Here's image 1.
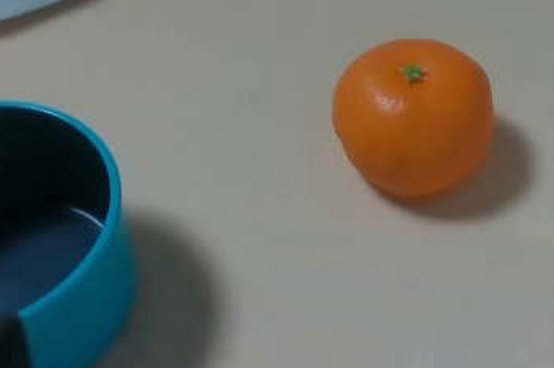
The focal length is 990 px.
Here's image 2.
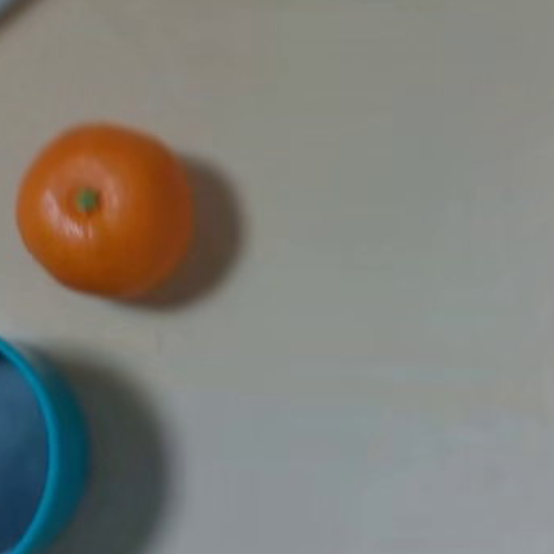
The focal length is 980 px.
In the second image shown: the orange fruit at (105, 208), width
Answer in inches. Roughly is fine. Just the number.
3

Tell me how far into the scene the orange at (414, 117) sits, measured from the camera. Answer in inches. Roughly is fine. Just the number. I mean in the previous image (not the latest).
17

